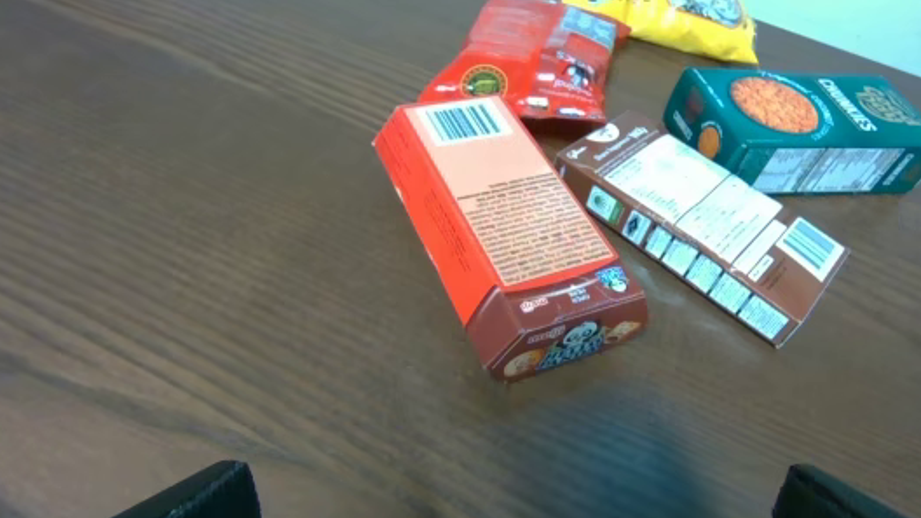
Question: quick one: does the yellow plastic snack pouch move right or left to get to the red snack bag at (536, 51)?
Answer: left

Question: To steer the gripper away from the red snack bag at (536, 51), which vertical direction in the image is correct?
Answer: down

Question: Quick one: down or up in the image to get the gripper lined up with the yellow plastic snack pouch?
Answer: up

